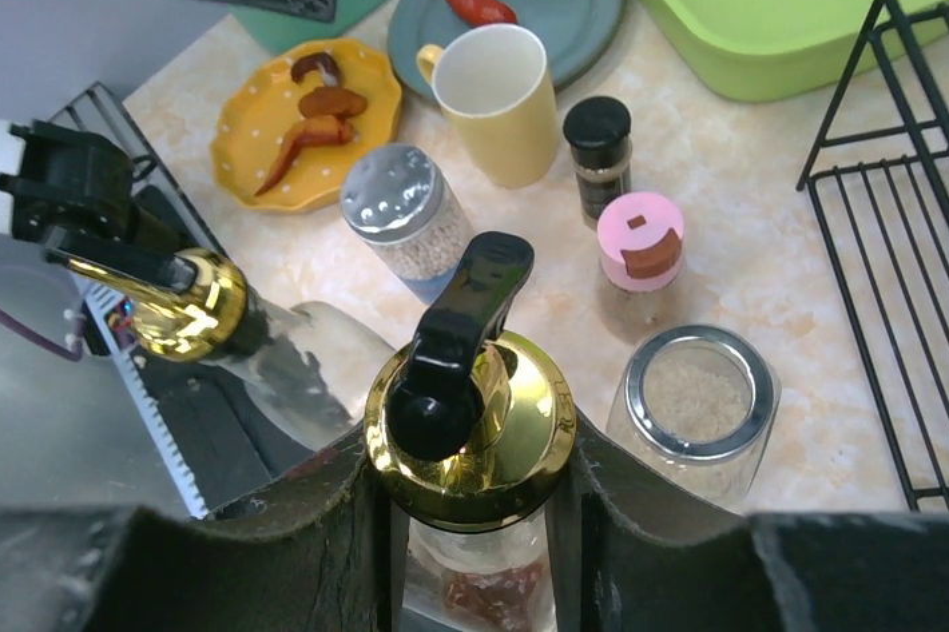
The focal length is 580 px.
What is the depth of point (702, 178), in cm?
43.5
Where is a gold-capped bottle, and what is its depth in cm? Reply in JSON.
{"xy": [304, 354], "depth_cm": 21.7}
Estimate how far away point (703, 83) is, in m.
0.466
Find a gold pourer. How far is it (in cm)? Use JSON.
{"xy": [468, 408], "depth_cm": 9.2}
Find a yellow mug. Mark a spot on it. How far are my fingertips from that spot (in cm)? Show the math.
Where the fingertips would meet: pixel (479, 395), depth: about 14.9 cm
Yellow mug: pixel (484, 74), depth: about 42.8 cm
Forward = object depth - fingertip depth = 42.8 - 14.9 = 27.9 cm
Right of the fingertips: about -0.4 cm
Down from the fingertips: about -20.0 cm
Total distance = sqrt(forward^2 + right^2 + down^2) = sqrt(27.9^2 + (-0.4)^2 + (-20.0)^2) = 34.3 cm
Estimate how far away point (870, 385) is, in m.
0.348
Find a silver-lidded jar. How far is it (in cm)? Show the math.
Location: (401, 210)
Edges: (374, 250), (445, 183)
Span in pixels = sqrt((445 - 374)^2 + (250 - 183)^2) = 98 px
Real span: about 5.4 cm
Distance from the camera = focal length * real span / span in pixels = 580 * 5.4 / 98 = 32.0 cm
